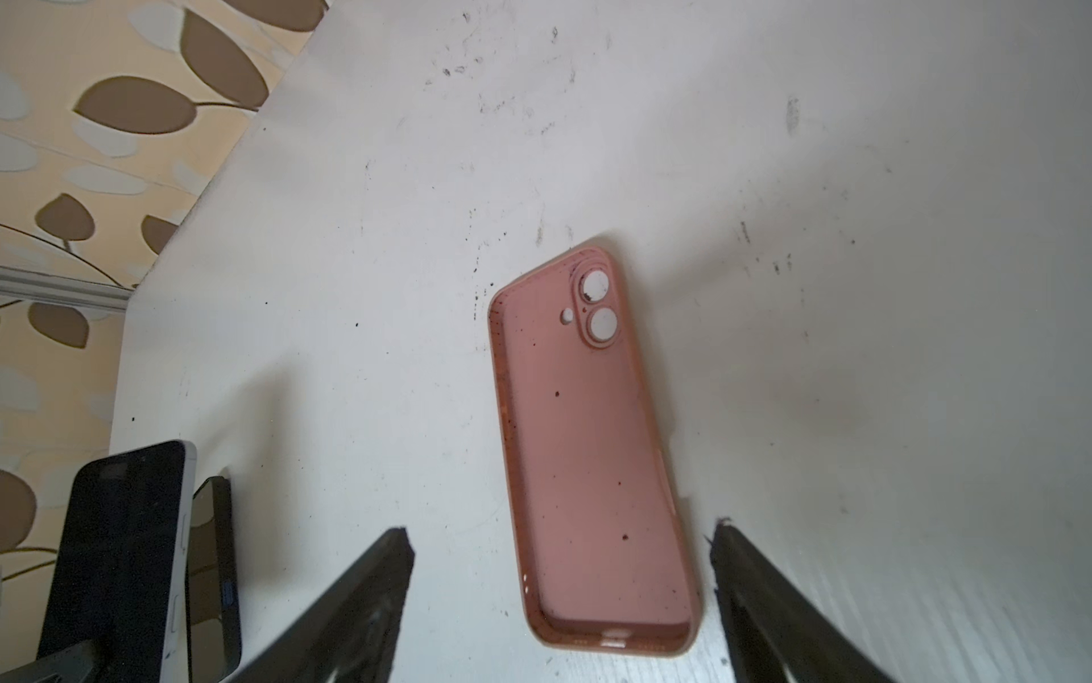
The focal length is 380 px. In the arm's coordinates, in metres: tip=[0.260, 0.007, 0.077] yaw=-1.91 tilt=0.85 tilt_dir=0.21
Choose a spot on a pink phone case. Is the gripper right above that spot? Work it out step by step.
Pink phone case: at (600, 548)
Where the gripper would land: (644, 505)
Offset right in the image ≈ -0.020 m
Offset up in the image ≈ -0.018 m
Image right, in the arm's axes = (cos(yaw), sin(yaw)) = (cos(-1.91), sin(-1.91)) = (-0.333, -0.943)
Image up, in the arm's axes = (-sin(yaw), cos(yaw)) = (0.943, -0.333)
Move = offset right * image right + offset up * image up = -0.020 * (-0.333, -0.943) + (-0.018) * (0.943, -0.333) = (-0.010, 0.025) m
Target = tip + move = (0.260, 0.007) + (-0.010, 0.025) = (0.250, 0.032) m
Distance to move = sqrt((-0.010)^2 + 0.025^2) = 0.027 m
Lined up (within 0.02 m)? 0.027 >= 0.02, so no
